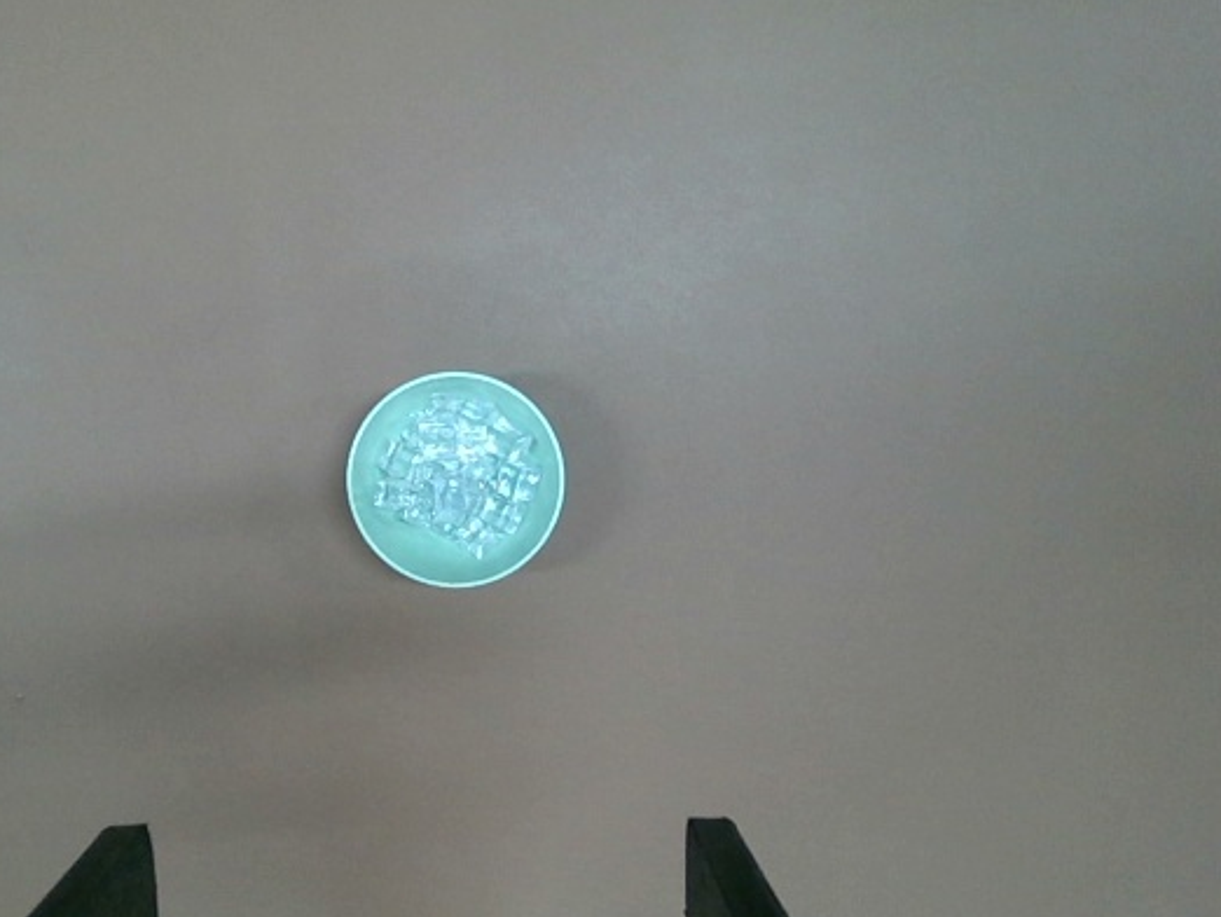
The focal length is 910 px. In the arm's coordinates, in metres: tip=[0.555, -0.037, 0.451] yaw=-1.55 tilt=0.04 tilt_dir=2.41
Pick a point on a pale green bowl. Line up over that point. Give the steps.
Pale green bowl: pixel (419, 553)
Spot straight below the gripper: (475, 505)
Error right in the picture ≈ -0.037 m
Error up in the picture ≈ -0.031 m
Picture right, in the arm's axes = (cos(yaw), sin(yaw)) = (cos(-1.55), sin(-1.55)) = (0.021, -1.000)
Picture up, in the arm's axes = (-sin(yaw), cos(yaw)) = (1.000, 0.021)
Move = error right × picture right + error up × picture up = -0.037 × (0.021, -1.000) + (-0.031) × (1.000, 0.021) = (-0.032, 0.036) m
New position = tip + move = (0.555, -0.037) + (-0.032, 0.036) = (0.523, -0.001) m
Distance to move = √((-0.032)² + 0.036²) = 0.048 m
Lined up already (within 0.02 m)? 0.048 ≥ 0.02, so no
